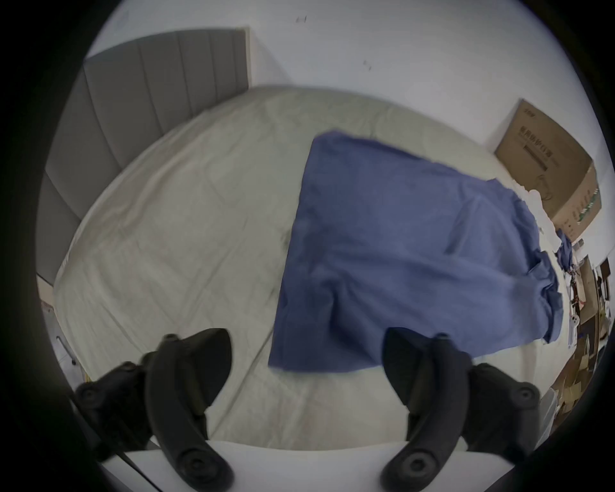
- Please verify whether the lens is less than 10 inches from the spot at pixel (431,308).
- Yes.
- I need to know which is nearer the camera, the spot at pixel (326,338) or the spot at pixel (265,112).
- Should be the spot at pixel (326,338).
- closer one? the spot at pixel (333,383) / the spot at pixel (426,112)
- The closer one is the spot at pixel (333,383).
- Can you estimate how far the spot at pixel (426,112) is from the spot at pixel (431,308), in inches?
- ~40.8 inches
